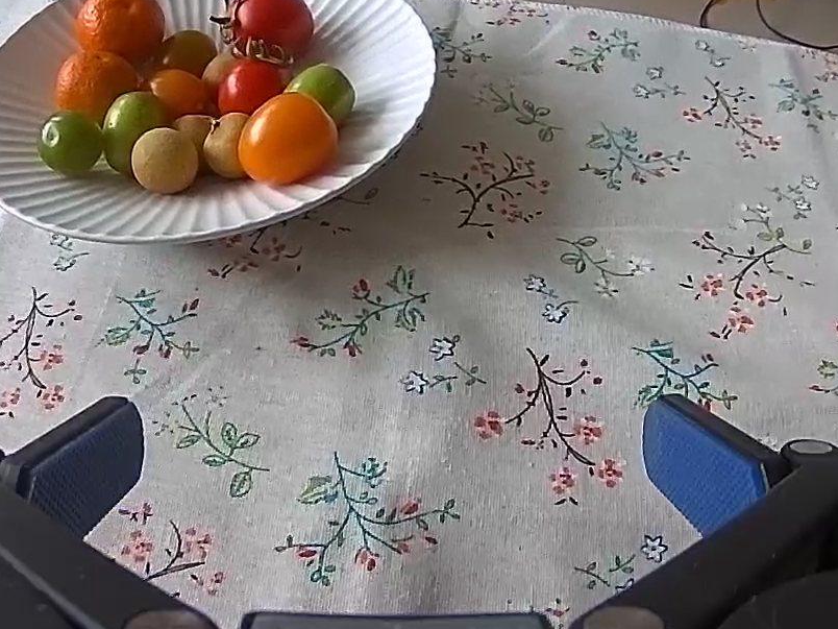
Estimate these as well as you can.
> If the image were mirrored left to right before planning, on which side, right or left, would the green fruit at (72,141) appear?
right
> If the green fruit at (72,141) is going to bump into the orange tomato at (286,141) by moving sideways, it has to move which way in the picture, left or right?
right
> If the orange tomato at (286,141) were shoved to the left across the picture, would it head toward the middle or the edge?
the edge
